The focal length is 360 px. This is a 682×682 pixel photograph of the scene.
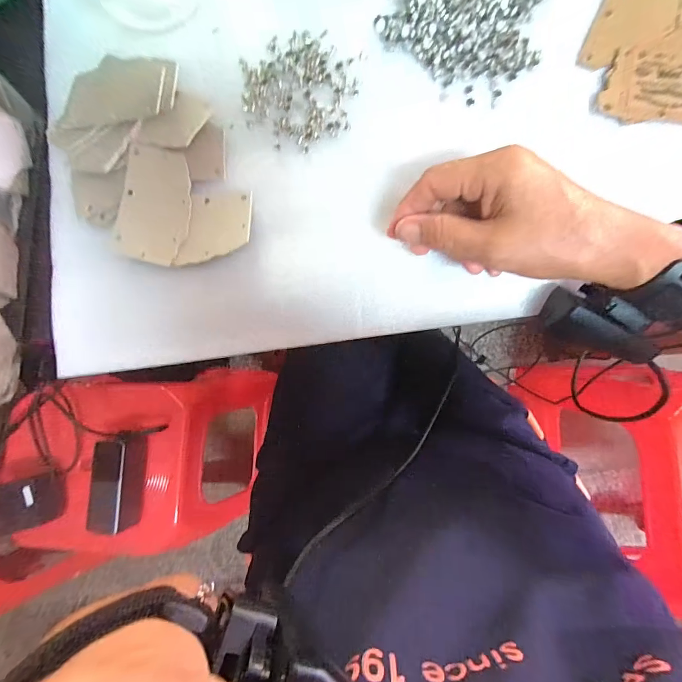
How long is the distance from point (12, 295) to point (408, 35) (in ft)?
1.227

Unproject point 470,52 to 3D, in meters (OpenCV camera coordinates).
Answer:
(0.097, -0.215, 0.266)

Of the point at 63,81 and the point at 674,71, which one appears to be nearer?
the point at 674,71

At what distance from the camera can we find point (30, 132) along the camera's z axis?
310 millimetres

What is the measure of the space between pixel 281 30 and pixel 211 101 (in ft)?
0.272

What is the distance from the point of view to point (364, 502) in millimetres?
258

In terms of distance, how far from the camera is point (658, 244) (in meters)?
0.182

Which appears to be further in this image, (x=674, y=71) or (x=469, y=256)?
(x=674, y=71)

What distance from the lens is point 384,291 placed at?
0.876 feet

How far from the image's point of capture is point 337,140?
0.275 m

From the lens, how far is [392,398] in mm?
380

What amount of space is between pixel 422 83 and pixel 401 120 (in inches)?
1.25

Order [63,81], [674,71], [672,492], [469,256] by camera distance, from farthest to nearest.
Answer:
1. [672,492]
2. [63,81]
3. [674,71]
4. [469,256]

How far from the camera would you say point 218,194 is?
10.89 inches

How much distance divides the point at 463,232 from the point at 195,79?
0.808ft

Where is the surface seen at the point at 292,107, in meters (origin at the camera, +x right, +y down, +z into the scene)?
(-0.038, -0.183, 0.280)

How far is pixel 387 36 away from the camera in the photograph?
0.903 ft

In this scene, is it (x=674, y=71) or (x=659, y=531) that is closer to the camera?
(x=674, y=71)

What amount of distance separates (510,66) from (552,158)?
0.245ft

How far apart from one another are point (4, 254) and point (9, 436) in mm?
477

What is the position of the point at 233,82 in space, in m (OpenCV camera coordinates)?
(-0.086, -0.207, 0.286)

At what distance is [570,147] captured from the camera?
261 mm

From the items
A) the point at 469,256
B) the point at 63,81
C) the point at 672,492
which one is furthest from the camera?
the point at 672,492
